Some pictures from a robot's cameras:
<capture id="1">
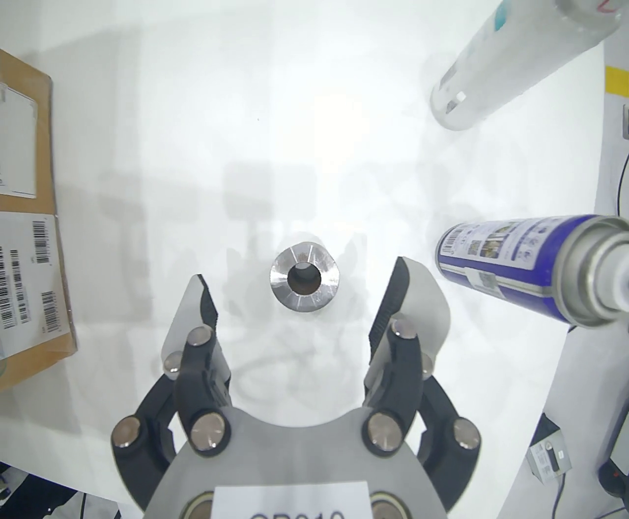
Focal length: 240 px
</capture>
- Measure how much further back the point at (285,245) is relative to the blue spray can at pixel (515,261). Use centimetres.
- Roughly 7.8 cm
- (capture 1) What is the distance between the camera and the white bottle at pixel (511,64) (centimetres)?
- Roughly 9.6 cm
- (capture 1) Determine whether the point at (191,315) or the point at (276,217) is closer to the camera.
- The point at (191,315)
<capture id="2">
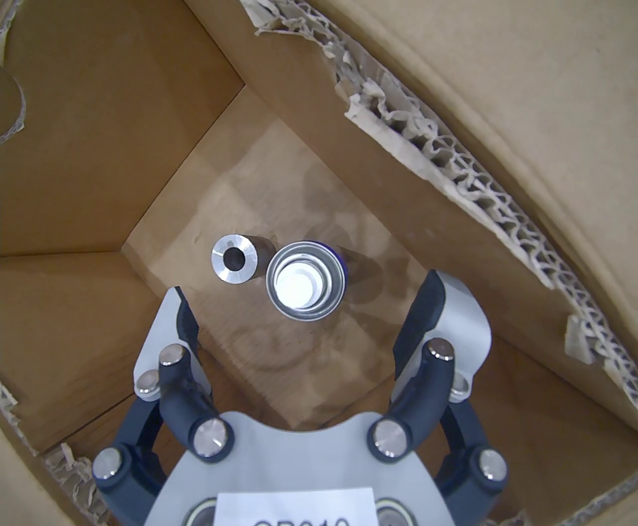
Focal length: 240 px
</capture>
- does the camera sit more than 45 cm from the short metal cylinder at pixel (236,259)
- No
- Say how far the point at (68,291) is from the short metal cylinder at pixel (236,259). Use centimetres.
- Roughly 14.1 cm
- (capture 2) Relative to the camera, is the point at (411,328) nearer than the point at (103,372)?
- Yes
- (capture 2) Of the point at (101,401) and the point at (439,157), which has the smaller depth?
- The point at (439,157)
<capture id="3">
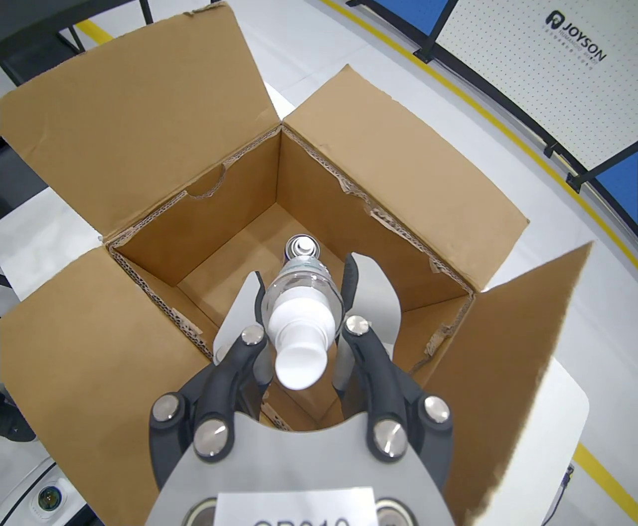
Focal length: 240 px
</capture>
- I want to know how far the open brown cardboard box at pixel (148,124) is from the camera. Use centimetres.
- Roughly 20.5 cm
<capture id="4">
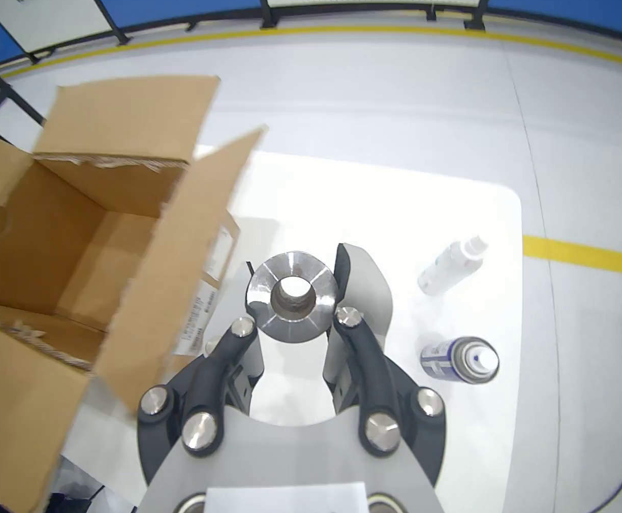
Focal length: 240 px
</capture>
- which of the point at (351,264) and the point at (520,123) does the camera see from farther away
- The point at (520,123)
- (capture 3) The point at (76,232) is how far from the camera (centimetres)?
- Roughly 32.6 cm
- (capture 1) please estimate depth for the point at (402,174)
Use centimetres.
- Roughly 16.7 cm
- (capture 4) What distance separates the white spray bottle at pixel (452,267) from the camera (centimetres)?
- Roughly 26.8 cm
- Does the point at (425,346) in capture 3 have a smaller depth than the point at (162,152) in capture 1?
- No
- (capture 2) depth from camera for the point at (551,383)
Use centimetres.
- Roughly 10.7 cm
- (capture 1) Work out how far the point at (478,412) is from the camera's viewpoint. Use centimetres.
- Roughly 18.8 cm
